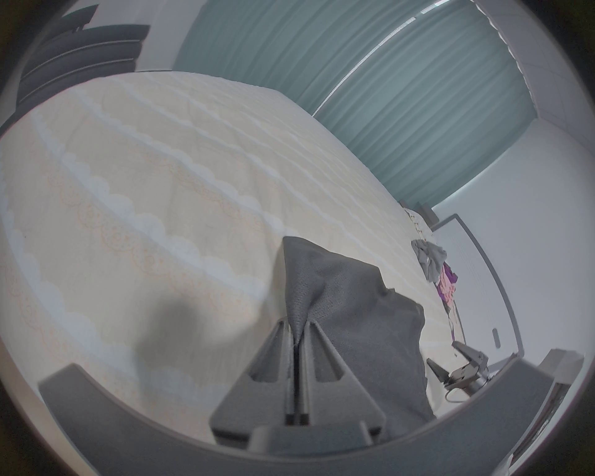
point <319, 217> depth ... 23.0 cm.
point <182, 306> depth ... 7.8 cm.
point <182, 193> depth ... 11.3 cm.
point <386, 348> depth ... 15.1 cm.
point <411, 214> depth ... 133.3 cm.
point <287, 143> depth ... 32.0 cm.
